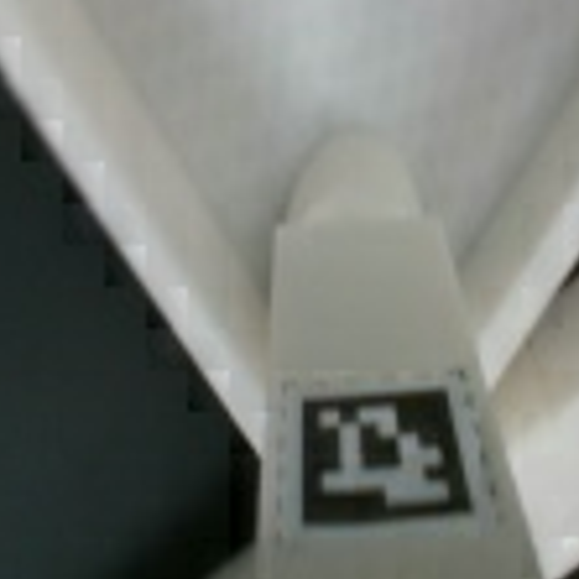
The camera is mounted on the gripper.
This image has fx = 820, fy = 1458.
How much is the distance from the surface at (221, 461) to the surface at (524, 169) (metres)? Around 0.08 metres.
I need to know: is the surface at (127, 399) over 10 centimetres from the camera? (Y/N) Y.
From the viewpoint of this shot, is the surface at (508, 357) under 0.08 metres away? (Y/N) N.
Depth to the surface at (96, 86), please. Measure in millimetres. Around 172 millimetres.
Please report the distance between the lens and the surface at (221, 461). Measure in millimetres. Around 206 millimetres.
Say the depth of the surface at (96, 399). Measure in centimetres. Around 20 centimetres.
